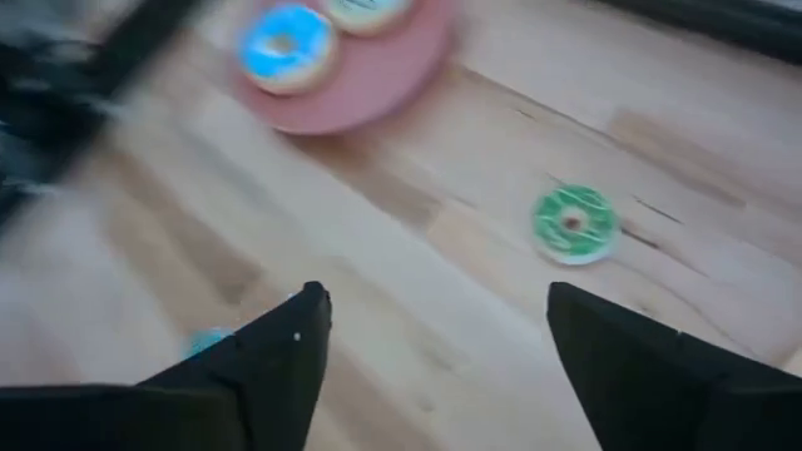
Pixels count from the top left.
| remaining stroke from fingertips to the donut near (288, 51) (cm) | 26 |
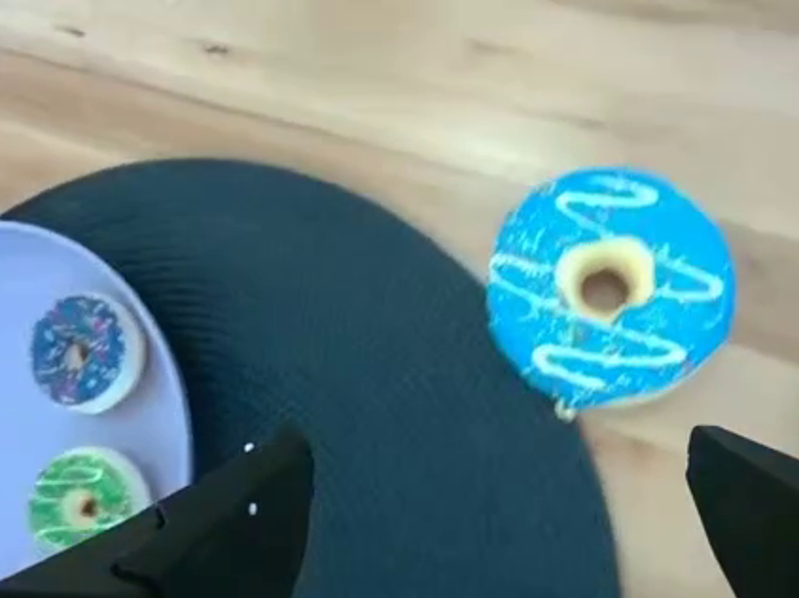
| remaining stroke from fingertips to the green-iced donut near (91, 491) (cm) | 11 |
